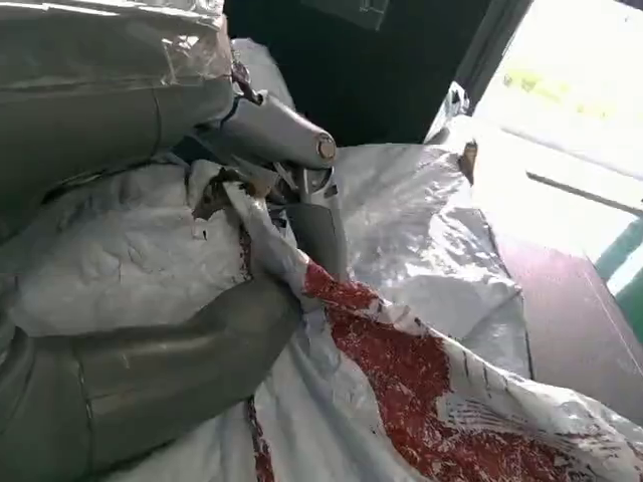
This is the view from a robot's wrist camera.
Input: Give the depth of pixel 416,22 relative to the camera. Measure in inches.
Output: 9.7 inches.
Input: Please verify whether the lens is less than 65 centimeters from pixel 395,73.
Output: Yes.
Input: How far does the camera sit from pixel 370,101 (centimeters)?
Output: 27.5 centimeters.
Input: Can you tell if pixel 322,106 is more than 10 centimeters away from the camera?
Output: Yes.
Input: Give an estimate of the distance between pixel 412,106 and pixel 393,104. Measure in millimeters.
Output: 12 millimeters.
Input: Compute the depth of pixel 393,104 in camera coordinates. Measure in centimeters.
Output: 27.4 centimeters.
